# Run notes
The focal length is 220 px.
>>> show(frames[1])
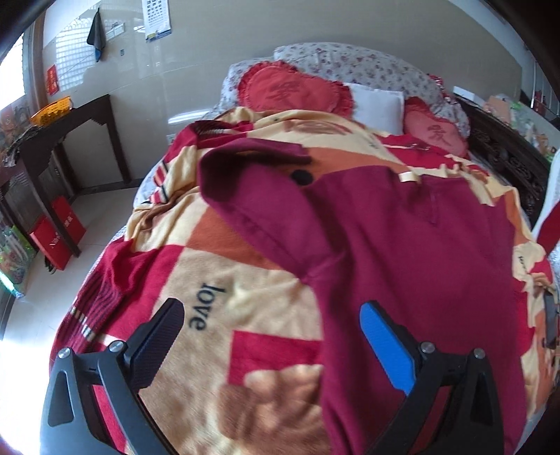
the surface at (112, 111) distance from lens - 1044 millimeters
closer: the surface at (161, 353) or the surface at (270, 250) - the surface at (161, 353)
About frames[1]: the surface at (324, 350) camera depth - 163 millimeters
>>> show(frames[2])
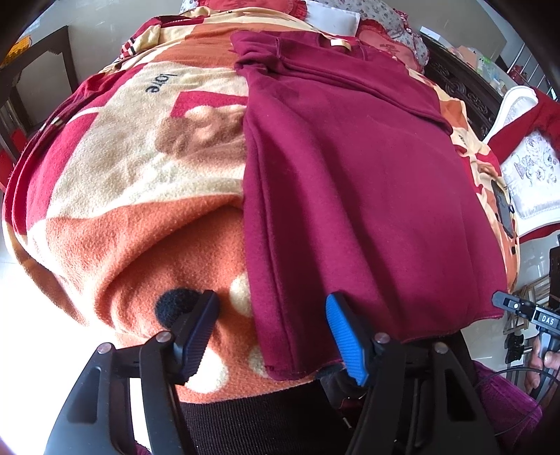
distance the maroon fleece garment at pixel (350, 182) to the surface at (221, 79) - 208 millimeters
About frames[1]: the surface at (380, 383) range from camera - 138 millimeters
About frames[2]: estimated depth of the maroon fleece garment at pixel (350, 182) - 157 millimeters
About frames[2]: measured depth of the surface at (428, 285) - 126 millimeters
